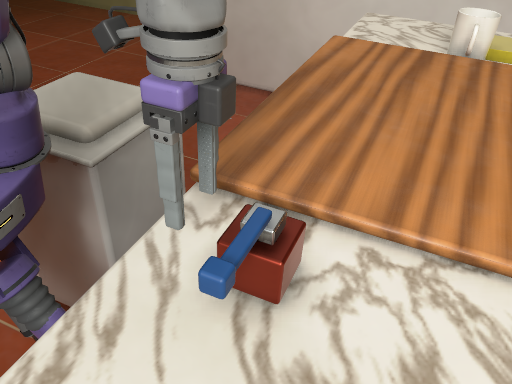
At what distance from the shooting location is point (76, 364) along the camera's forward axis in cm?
37.1

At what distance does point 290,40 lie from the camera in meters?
2.85

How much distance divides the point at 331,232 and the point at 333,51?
0.62 metres

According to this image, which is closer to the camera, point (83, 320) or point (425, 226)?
point (83, 320)

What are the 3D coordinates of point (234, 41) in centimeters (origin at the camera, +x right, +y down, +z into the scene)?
(-14.9, -104.0, 301.6)

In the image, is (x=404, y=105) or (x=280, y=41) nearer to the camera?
(x=404, y=105)

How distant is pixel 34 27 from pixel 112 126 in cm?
365.0

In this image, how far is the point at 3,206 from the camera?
70.6 cm

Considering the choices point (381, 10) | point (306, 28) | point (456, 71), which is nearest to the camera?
point (456, 71)

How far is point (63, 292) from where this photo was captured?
4.843 feet

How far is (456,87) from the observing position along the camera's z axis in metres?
0.86

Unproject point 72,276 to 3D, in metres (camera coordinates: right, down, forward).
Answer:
(-0.585, 0.269, 1.392)

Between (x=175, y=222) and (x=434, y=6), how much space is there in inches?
98.23

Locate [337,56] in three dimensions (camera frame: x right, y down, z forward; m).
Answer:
(0.183, -0.305, 0.982)

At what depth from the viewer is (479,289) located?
462 mm

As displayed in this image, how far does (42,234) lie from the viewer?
132.9 centimetres

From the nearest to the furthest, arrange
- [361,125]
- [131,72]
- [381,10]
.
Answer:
[361,125] < [381,10] < [131,72]

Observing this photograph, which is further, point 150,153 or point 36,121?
point 150,153

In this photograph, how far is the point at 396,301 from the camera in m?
0.44

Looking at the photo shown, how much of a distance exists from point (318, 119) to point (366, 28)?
0.68 m

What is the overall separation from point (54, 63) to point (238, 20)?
152.5 centimetres

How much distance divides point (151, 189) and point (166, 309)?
37.86 inches

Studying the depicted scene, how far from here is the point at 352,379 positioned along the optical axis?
37.2cm
